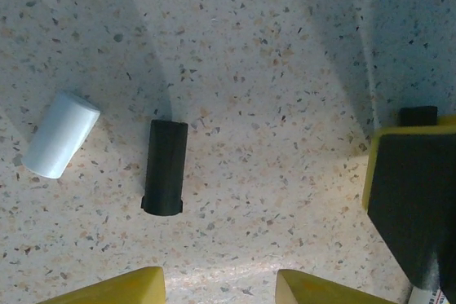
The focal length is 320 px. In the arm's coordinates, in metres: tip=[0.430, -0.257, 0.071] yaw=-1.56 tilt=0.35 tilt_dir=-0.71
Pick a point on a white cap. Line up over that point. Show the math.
White cap: pixel (71, 116)
Spot straight below the gripper: (191, 219)
Offset right in the picture ≈ -0.044 m
Offset up in the picture ≈ 0.047 m
Picture right, in the arm's axes = (cos(yaw), sin(yaw)) = (cos(-1.56), sin(-1.56)) = (0.011, -1.000)
Picture up, in the arm's axes = (-sin(yaw), cos(yaw)) = (1.000, 0.011)
Move = offset right × picture right + offset up × picture up = -0.044 × (0.011, -1.000) + 0.047 × (1.000, 0.011) = (0.047, 0.045) m
New position = tip + move = (0.430, -0.257) + (0.047, 0.045) = (0.477, -0.212) m
Distance to move = √(0.047² + 0.045²) = 0.065 m
Already lined up (within 0.02 m)? 0.065 ≥ 0.02, so no
